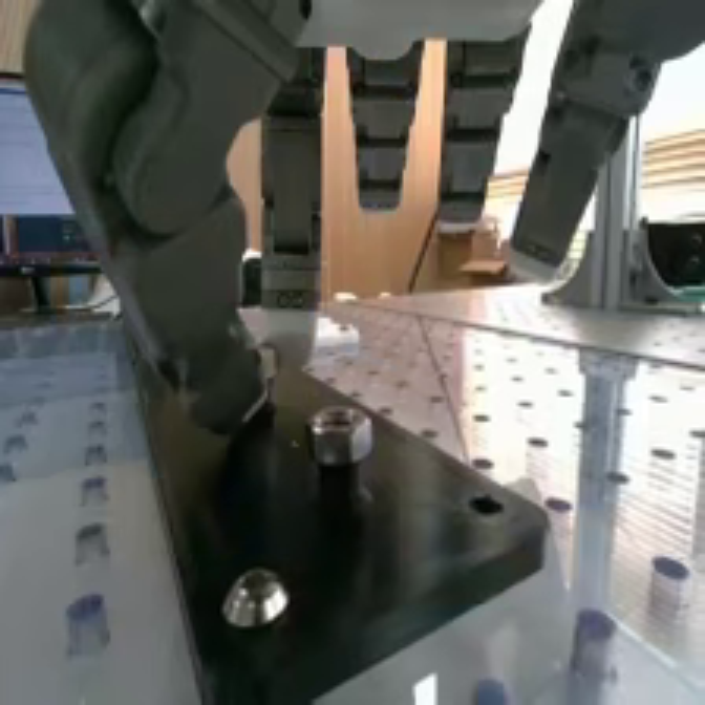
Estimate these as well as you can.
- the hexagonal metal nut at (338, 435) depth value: 0.086 metres
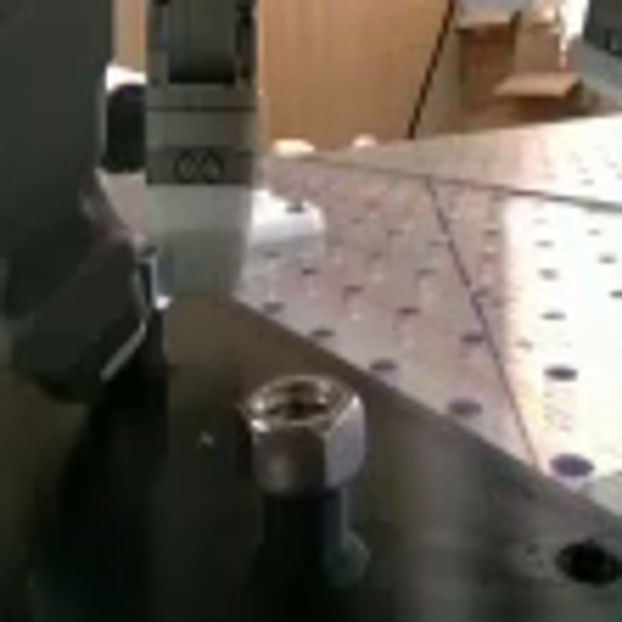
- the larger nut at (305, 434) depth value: 0.078 metres
